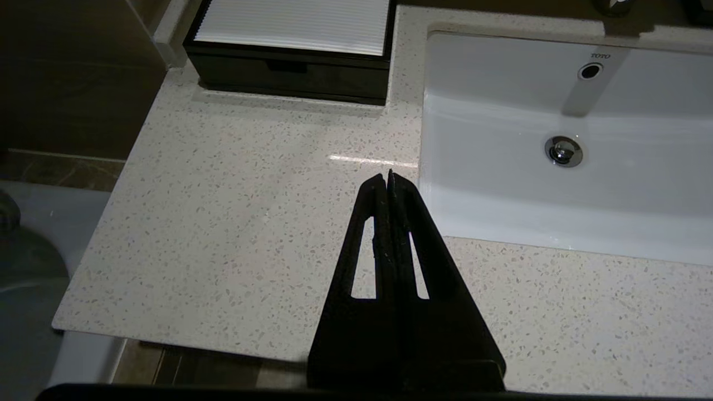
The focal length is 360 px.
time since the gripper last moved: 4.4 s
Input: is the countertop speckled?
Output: yes, the countertop has little specks all over it.
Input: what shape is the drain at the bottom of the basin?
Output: the drain is round.
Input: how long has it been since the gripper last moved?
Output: it's been 4.4 s since the gripper last moved.
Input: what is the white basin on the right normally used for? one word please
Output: washing
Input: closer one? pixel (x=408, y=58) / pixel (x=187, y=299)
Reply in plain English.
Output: That would be pixel (x=187, y=299).
